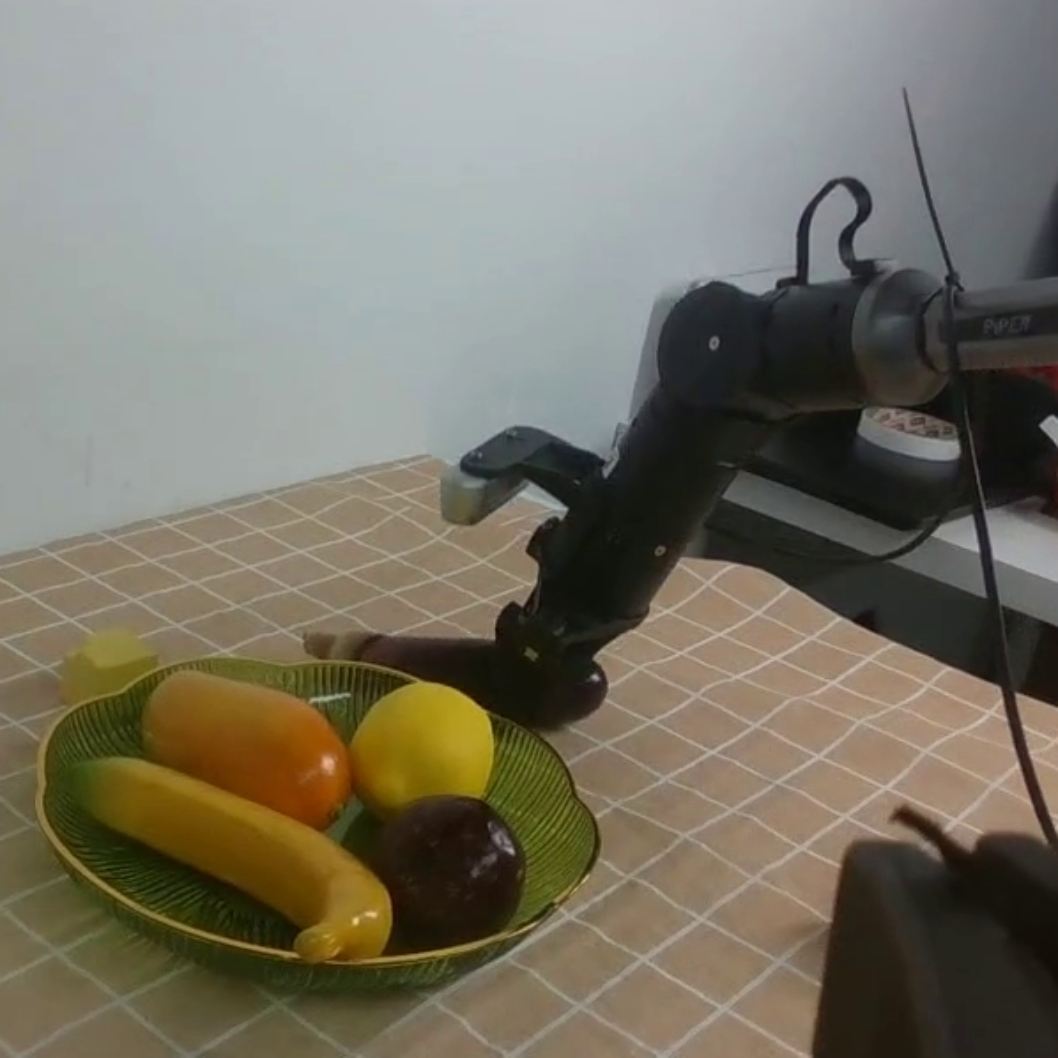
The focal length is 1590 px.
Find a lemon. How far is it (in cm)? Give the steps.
Location: (425, 729)
Edge pixels: (350, 760), (492, 730)
Size in the image = √((492 − 350)² + (760 − 730)²) = 145 px
True size ≈ 6.6 cm
Distance = focal length × true size / size in the image = 1590 × 6.6 / 145 = 72.4 cm
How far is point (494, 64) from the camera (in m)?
1.132
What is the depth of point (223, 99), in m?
0.970
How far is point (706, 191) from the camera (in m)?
1.405
